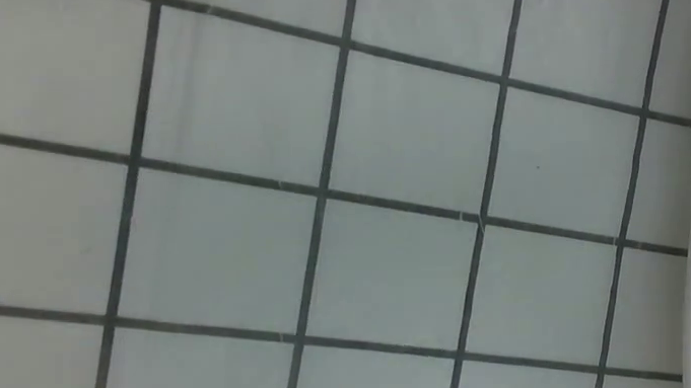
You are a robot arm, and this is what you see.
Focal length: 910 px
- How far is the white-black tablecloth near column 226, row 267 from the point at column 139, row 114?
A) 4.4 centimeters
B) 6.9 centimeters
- A
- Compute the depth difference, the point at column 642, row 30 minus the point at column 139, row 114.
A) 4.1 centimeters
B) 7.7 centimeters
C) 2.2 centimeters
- A
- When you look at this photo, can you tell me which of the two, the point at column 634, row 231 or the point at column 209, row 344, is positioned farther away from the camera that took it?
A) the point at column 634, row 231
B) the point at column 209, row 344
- A
